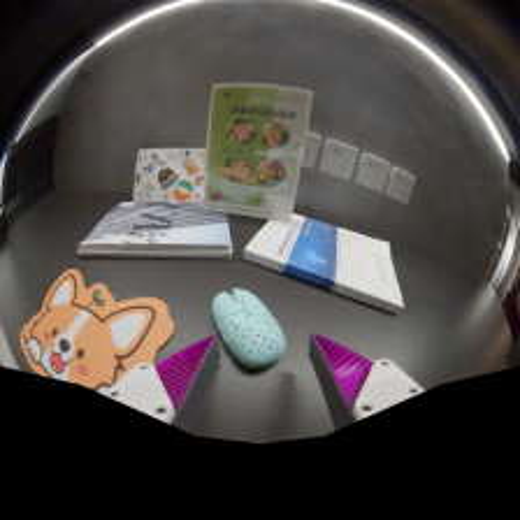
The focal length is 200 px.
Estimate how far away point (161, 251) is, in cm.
30.2
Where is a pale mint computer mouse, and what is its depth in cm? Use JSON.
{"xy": [247, 326], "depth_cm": 19.3}
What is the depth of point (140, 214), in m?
0.392
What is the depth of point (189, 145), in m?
0.450
